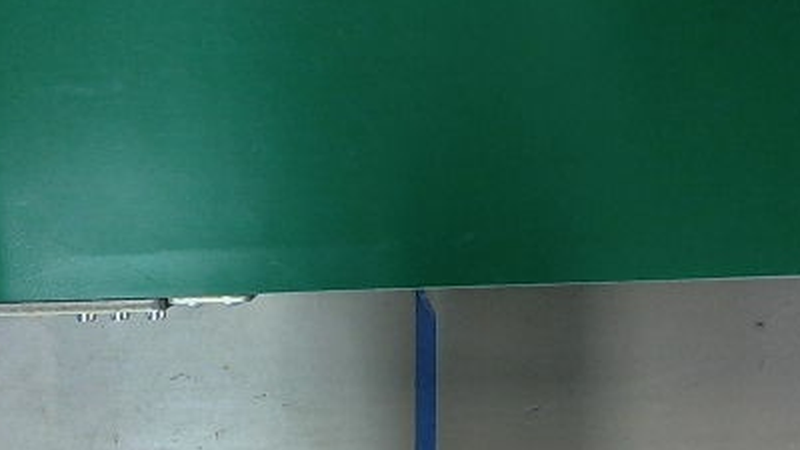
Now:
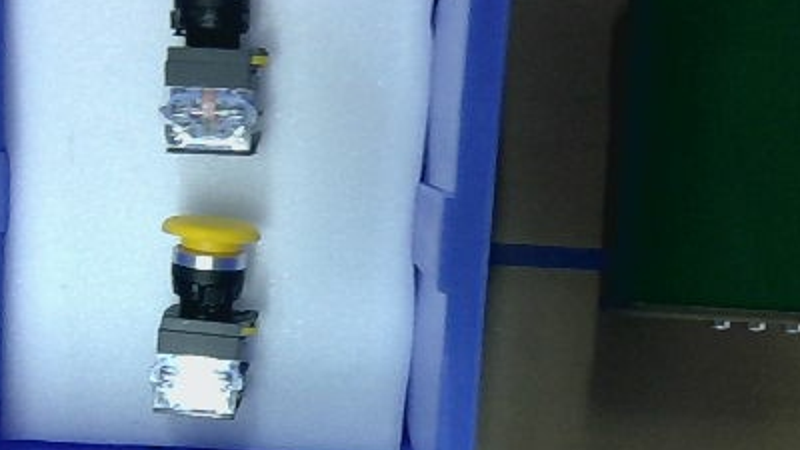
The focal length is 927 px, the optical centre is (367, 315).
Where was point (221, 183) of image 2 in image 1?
out of view
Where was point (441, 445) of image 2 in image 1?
out of view
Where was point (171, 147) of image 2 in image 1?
out of view
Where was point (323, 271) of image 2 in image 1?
out of view
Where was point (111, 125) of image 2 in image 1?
out of view
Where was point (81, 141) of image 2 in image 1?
out of view
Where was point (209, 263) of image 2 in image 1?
out of view
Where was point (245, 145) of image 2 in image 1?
out of view
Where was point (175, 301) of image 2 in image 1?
out of view
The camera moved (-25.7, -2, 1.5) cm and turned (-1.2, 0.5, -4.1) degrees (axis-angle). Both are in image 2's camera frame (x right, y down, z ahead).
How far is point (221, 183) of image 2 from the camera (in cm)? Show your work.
Match in image 1: out of view, so can't triangulate
Estimated depth ≈ 38.5 cm
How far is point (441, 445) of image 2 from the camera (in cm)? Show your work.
Match in image 1: out of view, so can't triangulate
Estimated depth ≈ 29.2 cm
